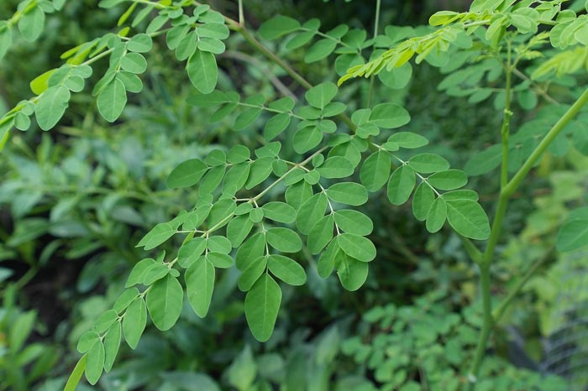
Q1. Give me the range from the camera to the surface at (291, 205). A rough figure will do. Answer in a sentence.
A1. Relative to the camera, the surface at (291, 205) sits at a depth of 30 centimetres.

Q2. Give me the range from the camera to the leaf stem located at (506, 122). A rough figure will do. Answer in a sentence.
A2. Relative to the camera, the leaf stem located at (506, 122) sits at a depth of 32 centimetres.

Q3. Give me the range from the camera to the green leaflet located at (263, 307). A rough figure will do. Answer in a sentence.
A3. Relative to the camera, the green leaflet located at (263, 307) sits at a depth of 28 centimetres.

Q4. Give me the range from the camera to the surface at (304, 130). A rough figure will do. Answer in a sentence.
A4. Relative to the camera, the surface at (304, 130) sits at a depth of 32 centimetres.

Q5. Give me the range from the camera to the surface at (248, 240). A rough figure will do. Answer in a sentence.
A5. Relative to the camera, the surface at (248, 240) sits at a depth of 29 centimetres.

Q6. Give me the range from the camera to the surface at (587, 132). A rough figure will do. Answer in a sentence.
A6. Relative to the camera, the surface at (587, 132) sits at a depth of 34 centimetres.

